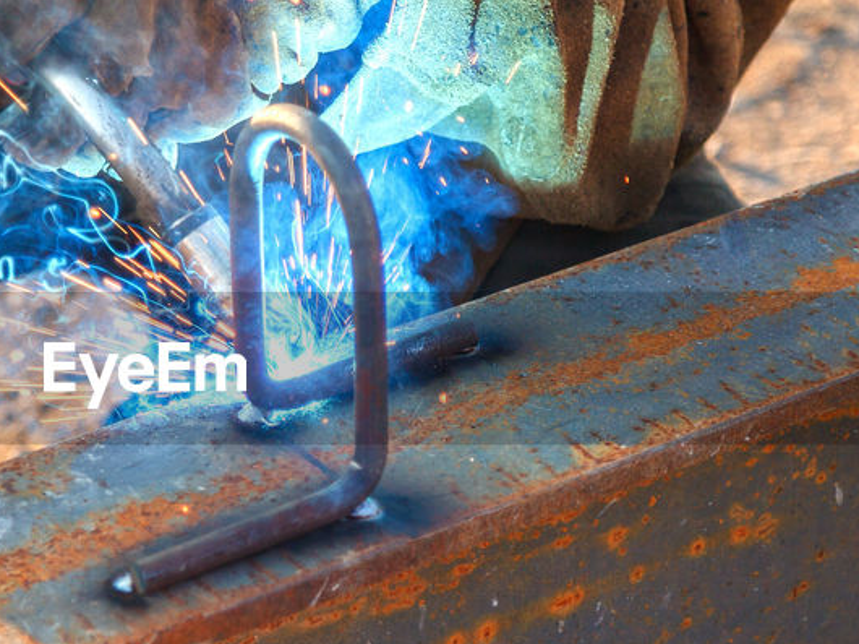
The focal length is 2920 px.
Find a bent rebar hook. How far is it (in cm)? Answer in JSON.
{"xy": [313, 383], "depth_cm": 94.6}
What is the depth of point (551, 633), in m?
0.963
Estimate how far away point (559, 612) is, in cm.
96.0
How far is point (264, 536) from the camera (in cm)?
89.7
